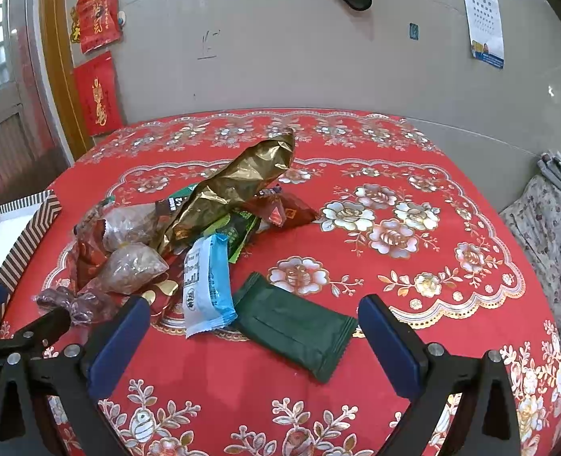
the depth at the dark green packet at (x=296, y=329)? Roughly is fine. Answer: 16 cm
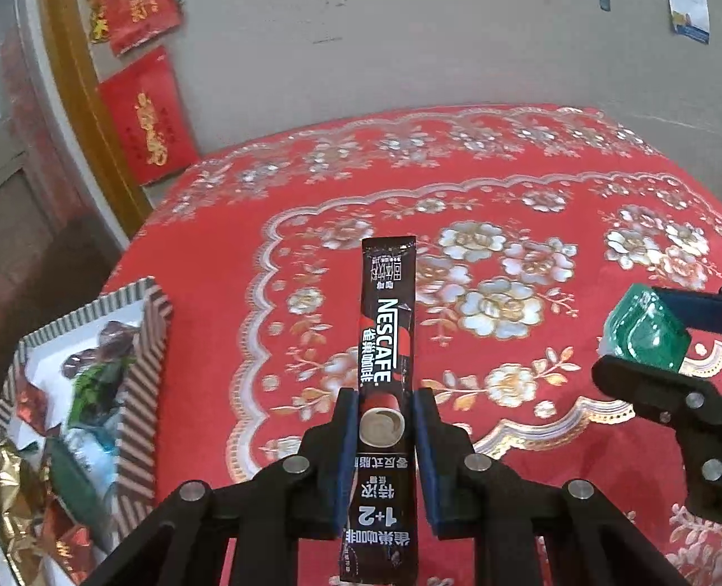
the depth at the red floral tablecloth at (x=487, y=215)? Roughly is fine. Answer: 30 cm
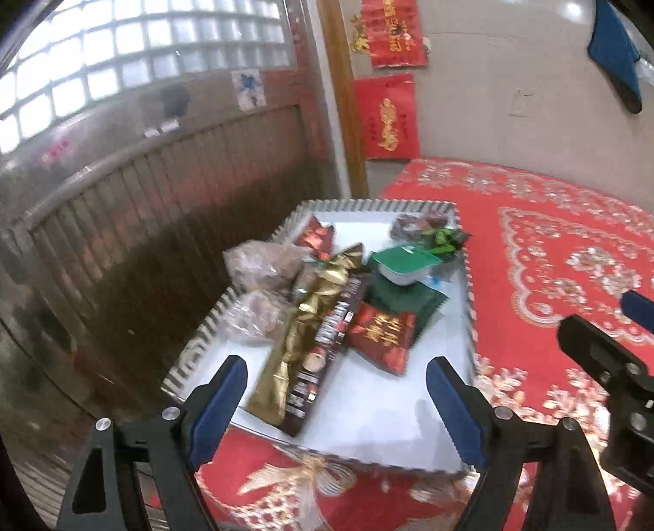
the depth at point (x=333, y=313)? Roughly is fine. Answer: 21 cm
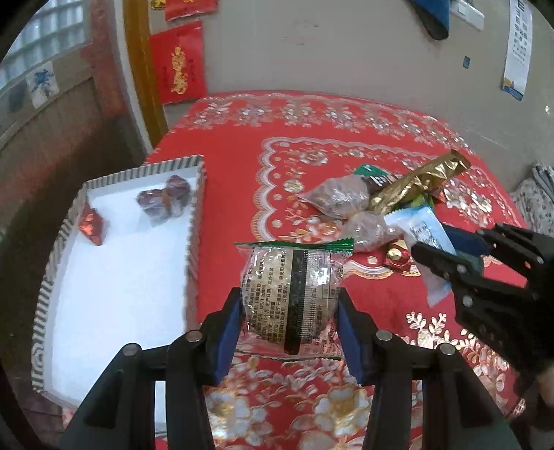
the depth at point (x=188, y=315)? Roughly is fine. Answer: 16 cm
